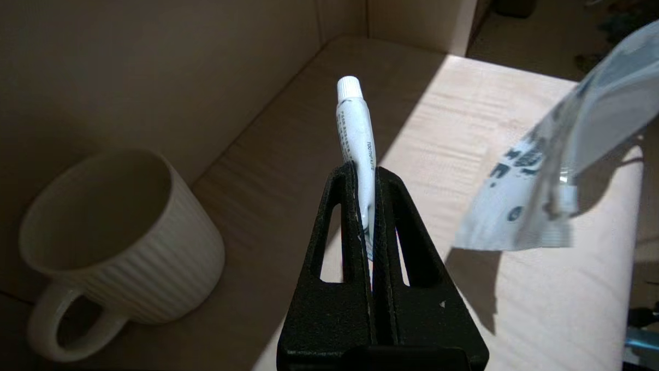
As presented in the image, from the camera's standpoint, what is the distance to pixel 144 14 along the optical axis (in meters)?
0.24

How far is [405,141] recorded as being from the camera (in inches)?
13.48

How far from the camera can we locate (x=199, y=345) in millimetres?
245

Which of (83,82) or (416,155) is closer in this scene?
(83,82)

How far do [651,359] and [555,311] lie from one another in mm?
624

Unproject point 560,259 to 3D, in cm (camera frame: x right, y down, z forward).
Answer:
(17.0, 5.5, 25.7)

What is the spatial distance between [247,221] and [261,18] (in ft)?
0.64

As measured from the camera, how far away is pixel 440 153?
1.080ft

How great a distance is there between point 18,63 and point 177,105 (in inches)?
4.24

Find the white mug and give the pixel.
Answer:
[119, 243]

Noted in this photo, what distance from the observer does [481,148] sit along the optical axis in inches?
12.90

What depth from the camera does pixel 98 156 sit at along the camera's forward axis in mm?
232

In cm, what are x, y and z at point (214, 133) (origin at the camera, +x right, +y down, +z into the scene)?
(-11.0, -5.0, 33.9)

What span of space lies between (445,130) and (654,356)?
662mm

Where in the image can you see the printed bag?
[556, 167]

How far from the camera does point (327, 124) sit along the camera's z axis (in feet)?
1.21

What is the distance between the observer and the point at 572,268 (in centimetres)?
25.2

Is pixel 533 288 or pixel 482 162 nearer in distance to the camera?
pixel 533 288

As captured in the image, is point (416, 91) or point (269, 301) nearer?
point (269, 301)
